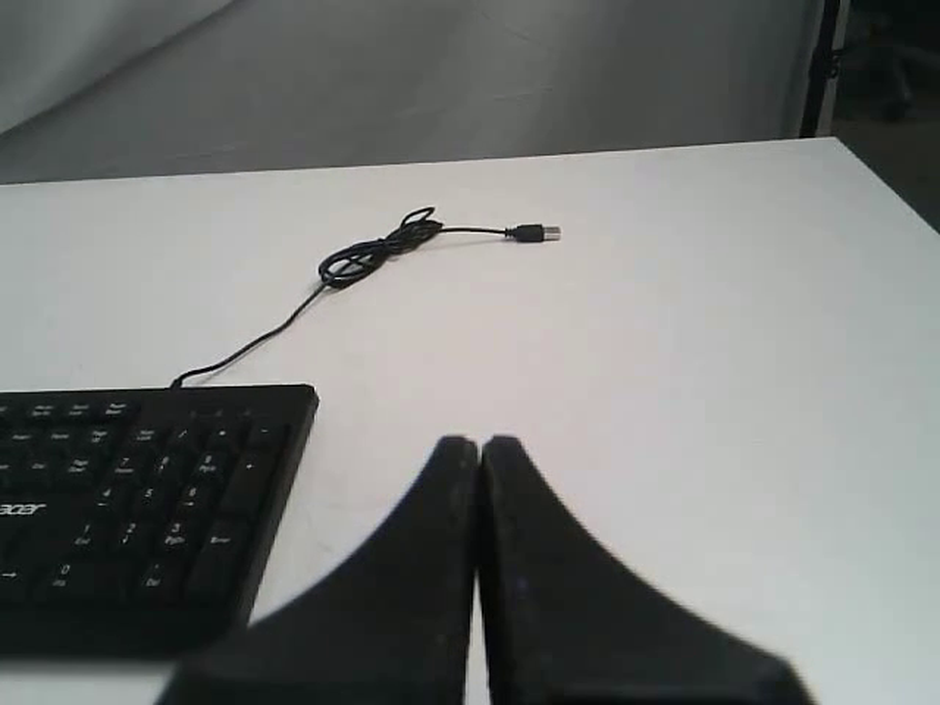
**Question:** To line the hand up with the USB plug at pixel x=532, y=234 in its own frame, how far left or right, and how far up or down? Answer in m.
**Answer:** Go 0.047 meters to the right and 0.044 meters down.

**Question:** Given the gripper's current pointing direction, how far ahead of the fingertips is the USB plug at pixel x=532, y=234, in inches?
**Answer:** 15.4 inches more.

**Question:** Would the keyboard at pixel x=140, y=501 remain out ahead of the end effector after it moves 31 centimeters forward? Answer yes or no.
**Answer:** no

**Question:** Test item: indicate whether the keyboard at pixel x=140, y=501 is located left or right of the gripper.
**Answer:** I'm going with left.

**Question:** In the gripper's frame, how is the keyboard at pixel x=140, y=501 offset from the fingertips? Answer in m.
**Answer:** Using the gripper's own axes, the move from the fingertips to the keyboard at pixel x=140, y=501 is 0.133 meters to the left, 0.098 meters down and 0.154 meters forward.

